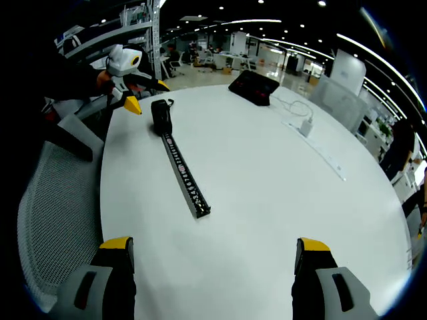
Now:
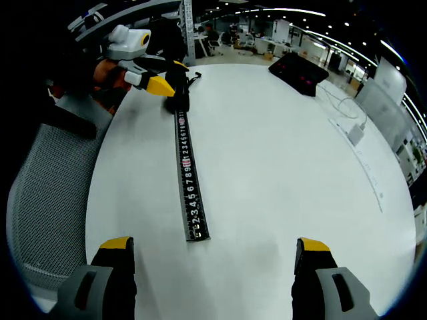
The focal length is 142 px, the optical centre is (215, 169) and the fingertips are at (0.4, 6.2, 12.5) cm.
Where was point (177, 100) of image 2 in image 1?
[162, 124]
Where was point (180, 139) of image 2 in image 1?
[173, 153]
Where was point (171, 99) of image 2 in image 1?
[155, 124]
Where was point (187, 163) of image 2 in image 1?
[182, 168]
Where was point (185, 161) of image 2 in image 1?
[180, 167]
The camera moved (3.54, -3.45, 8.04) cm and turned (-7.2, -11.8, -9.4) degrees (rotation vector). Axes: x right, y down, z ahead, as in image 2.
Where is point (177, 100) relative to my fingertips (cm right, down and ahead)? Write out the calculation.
Same point in image 1: (162, 124)
Lens distortion: significant, but it mostly cancels in the depth
Without the rotation = (162, 124) rotated by (7.2, 11.8, 9.4) degrees = (201, 100)
Disparity in x = 201 - 177 = 24 px
Pixels from centre = 201 - 215 = -14 px
Depth = (focal length * move right - pixels from centre * move ahead) / disparity = (142 * 3.54 - (-14) * 8.04) / 24 = (502.68 - (-112.56)) / 24 = 615.24 / 24 = 25.6 cm
Right of the camera ≈ -7.7 cm
Down from the camera ≈ -14.0 cm
Offset = (right, down, depth) - fingertips = (-7.7, -14.0, 25.6) - (0.4, 6.2, 12.5) = (-8.1, -20.2, 13.1) cm
Between the fingers? no
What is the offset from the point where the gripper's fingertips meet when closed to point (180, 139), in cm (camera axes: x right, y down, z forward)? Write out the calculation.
Same point in image 1: (173, 153)
Lens distortion: small
Without the rotation = (173, 153) rotated by (7.2, 11.8, 9.4) degrees = (207, 131)
Disparity in x = 207 - 180 = 27 px
Pixels from centre = 207 - 215 = -8 px
Depth = (focal length * move right - pixels from centre * move ahead) / disparity = (142 * 3.54 - (-8) * 8.04) / 27 = (502.68 - (-64.32)) / 27 = 567 / 27 = 21.0 cm
Right of the camera ≈ -5.3 cm
Down from the camera ≈ -4.6 cm
Offset = (right, down, depth) - fingertips = (-5.3, -4.6, 21.0) - (0.4, 6.2, 12.5) = (-5.7, -10.8, 8.5) cm
Between the fingers? no
